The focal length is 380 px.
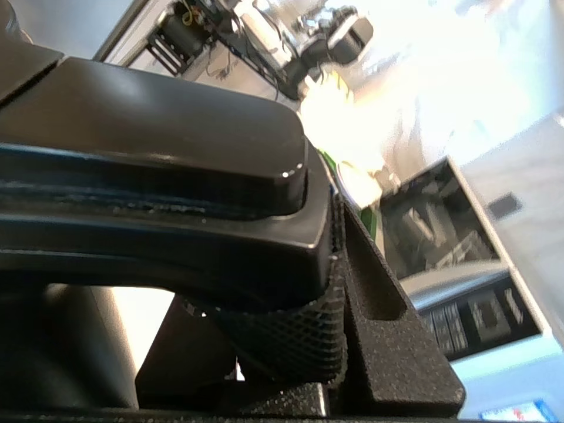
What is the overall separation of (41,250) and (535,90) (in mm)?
1419

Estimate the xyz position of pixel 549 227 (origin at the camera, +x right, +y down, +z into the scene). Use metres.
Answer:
(0.602, 0.037, 0.902)

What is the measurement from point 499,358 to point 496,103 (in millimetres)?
1061

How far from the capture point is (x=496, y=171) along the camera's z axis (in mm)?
1188

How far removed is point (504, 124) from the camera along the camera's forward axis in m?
1.245

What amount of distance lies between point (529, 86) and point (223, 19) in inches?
35.93

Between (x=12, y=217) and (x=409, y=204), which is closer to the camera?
(x=12, y=217)

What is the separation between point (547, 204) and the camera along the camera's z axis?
95.8 cm

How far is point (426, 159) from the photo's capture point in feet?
4.410

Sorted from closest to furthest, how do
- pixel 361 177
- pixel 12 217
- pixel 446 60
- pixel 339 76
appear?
pixel 12 217, pixel 361 177, pixel 446 60, pixel 339 76

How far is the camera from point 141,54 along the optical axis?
1.088m

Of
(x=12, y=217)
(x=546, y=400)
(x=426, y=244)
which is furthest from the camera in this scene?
(x=426, y=244)

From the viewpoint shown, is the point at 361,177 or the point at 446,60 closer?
the point at 361,177

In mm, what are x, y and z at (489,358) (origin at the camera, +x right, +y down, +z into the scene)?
(204, 145, 389)

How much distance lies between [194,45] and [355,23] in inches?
17.48

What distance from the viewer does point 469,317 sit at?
17.07 inches

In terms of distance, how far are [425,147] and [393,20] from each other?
63.0cm

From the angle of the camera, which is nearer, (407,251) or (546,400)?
(546,400)

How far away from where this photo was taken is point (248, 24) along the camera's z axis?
111.4cm

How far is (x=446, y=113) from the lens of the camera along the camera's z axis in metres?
1.270

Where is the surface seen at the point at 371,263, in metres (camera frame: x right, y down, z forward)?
(0.020, 0.012, 0.086)

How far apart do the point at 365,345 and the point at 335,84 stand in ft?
4.950

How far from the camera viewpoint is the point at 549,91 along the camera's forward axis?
117.0 cm
